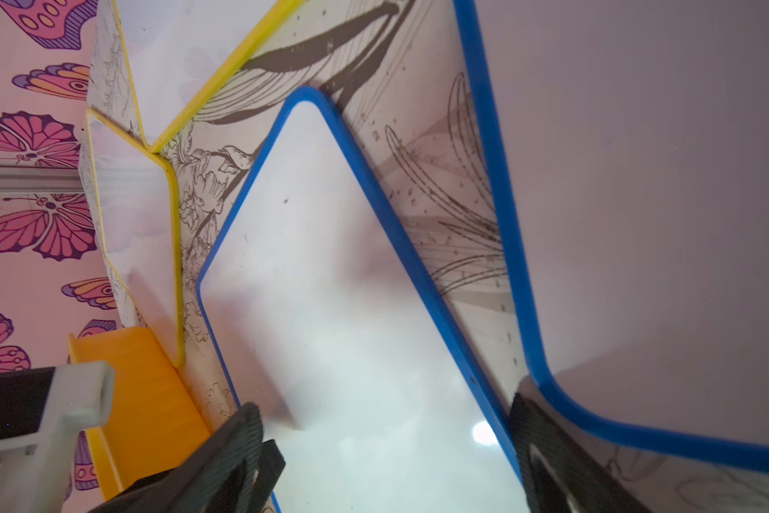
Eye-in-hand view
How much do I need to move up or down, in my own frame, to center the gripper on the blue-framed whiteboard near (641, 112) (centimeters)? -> 8.5 cm up
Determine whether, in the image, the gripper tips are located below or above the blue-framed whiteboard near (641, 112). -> below
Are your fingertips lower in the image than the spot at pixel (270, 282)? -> yes
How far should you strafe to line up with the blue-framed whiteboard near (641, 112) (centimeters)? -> 5.9 cm right
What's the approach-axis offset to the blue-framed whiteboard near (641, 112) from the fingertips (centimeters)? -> 1.3 cm
